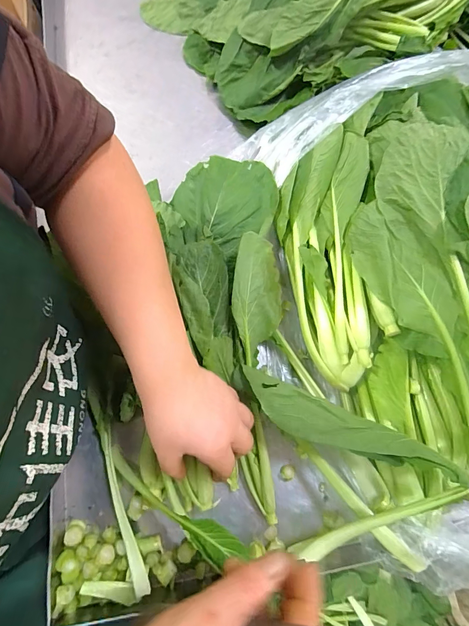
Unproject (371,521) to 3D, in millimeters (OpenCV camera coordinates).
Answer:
(127, 193, 302)

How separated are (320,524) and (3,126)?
432 mm

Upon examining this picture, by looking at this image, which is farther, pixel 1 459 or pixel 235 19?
pixel 235 19

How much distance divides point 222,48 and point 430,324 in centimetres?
53.3

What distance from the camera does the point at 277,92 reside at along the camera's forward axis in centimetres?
49.9

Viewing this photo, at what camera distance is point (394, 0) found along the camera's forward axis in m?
0.49

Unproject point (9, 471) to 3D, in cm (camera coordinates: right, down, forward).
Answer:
(-13.8, 9.7, 20.0)

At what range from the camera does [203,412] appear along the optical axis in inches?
10.92

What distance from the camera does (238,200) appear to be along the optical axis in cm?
42.8

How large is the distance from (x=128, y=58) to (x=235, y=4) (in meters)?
0.20

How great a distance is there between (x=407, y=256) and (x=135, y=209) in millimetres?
270

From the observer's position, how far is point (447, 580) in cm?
29.1

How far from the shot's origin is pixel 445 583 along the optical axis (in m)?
0.29

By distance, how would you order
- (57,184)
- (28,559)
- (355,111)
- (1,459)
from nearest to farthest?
1. (1,459)
2. (57,184)
3. (28,559)
4. (355,111)

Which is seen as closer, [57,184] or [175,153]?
[57,184]

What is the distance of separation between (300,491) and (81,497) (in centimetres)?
24.2

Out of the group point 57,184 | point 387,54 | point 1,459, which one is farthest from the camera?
point 387,54

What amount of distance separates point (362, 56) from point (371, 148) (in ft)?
0.68

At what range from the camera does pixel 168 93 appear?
0.54 m

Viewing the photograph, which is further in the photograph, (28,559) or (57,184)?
(28,559)

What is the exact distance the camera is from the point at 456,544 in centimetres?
29.1

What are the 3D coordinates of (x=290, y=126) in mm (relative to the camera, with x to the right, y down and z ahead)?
(75, -251, 440)

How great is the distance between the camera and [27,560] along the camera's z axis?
34.9 centimetres
